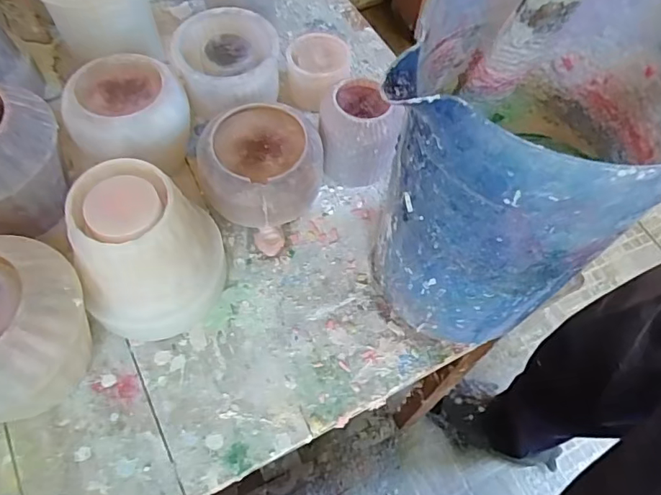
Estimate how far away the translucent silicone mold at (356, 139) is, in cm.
47.8
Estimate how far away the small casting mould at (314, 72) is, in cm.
53.7
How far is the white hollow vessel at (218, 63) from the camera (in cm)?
50.0
